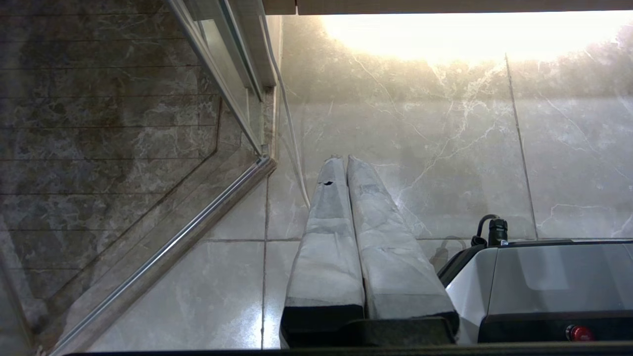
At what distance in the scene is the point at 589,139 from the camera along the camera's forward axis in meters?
0.741

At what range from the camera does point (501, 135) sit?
748 millimetres

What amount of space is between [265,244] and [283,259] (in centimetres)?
5.0

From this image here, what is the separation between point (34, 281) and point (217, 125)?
0.496 m

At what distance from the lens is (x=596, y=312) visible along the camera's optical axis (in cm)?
43.0

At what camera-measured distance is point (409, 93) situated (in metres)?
0.779

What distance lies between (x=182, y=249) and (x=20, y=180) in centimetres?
40.7

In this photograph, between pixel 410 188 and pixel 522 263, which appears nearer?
pixel 522 263

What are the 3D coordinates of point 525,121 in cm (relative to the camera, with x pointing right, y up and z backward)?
(49.8, 15.2, -75.5)

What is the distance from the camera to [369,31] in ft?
2.694

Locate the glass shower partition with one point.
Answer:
[233,74]

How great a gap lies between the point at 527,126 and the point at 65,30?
1.168 m

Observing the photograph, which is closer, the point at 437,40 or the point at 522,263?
the point at 522,263

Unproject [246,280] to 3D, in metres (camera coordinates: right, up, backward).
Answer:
(-0.144, -0.199, -0.677)

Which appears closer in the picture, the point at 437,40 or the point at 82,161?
the point at 82,161

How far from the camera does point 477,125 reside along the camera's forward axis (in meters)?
0.755

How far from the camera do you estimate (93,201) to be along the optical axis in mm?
702

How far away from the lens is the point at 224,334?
653 mm
